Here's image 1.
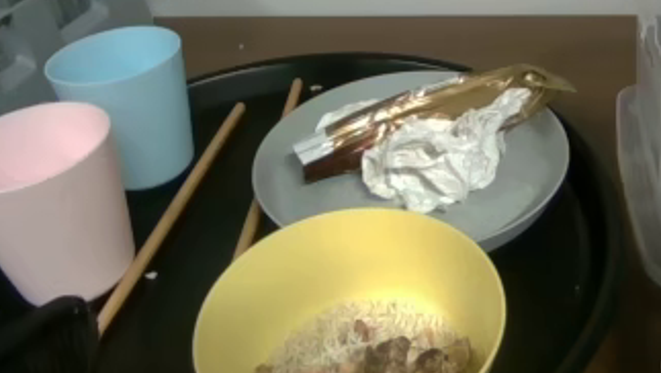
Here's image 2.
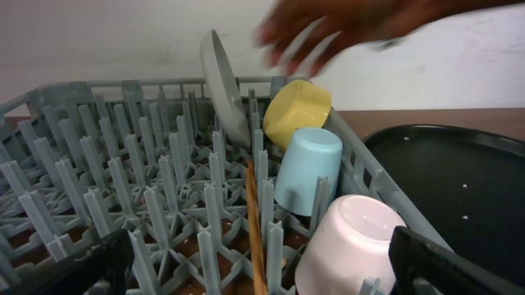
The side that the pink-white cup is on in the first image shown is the left.
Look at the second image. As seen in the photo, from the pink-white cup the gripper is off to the left.
